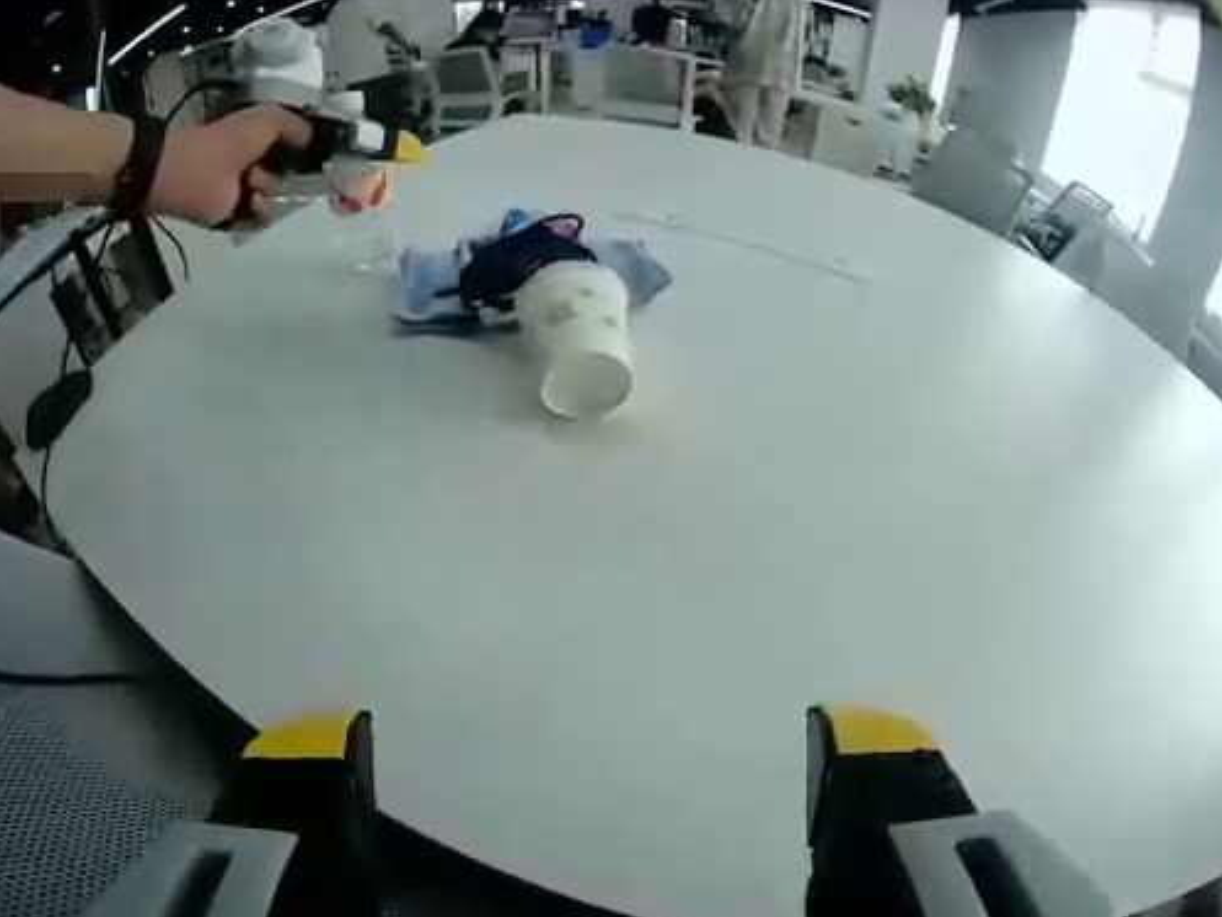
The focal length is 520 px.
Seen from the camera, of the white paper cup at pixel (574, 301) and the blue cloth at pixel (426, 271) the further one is the blue cloth.
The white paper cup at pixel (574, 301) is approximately five centimetres in width.
